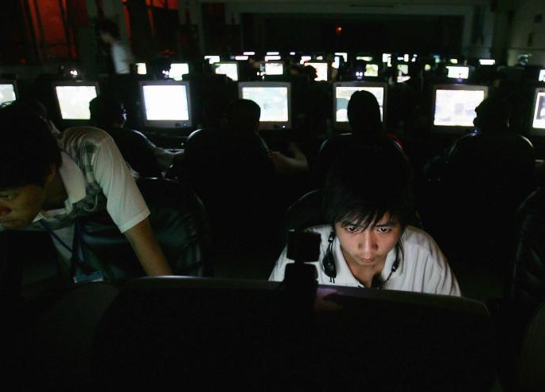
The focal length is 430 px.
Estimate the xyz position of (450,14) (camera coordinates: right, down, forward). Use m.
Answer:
(6.18, -6.28, 14.96)

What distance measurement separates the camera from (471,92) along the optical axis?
12.3 ft

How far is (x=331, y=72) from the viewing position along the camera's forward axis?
766cm

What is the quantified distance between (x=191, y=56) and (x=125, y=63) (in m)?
7.17

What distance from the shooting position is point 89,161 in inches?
48.8

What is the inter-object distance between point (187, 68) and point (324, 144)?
617 centimetres

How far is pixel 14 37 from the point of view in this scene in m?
7.05

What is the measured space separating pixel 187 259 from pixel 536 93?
3.41 meters

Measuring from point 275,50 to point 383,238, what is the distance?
18512 mm

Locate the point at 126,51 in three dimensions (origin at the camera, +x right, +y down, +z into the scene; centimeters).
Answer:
(-186, -185, 545)

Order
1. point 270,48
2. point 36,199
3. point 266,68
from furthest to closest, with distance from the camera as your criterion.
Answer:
point 270,48 → point 266,68 → point 36,199

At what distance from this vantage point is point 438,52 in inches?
678

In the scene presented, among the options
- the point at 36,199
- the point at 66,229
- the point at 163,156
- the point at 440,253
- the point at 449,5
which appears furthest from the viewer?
the point at 449,5

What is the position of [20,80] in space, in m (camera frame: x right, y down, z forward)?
(-2.79, -1.28, 4.70)

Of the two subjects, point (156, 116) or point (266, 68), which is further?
point (266, 68)

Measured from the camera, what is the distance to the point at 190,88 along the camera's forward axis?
4.01m

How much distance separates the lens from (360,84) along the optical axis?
3.99m

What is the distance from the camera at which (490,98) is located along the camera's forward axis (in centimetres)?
275

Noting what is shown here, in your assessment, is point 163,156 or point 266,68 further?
point 266,68

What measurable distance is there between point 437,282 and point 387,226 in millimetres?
240

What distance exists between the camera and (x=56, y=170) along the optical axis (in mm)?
1155

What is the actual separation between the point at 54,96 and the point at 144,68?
424 centimetres

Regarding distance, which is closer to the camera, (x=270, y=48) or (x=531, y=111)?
(x=531, y=111)
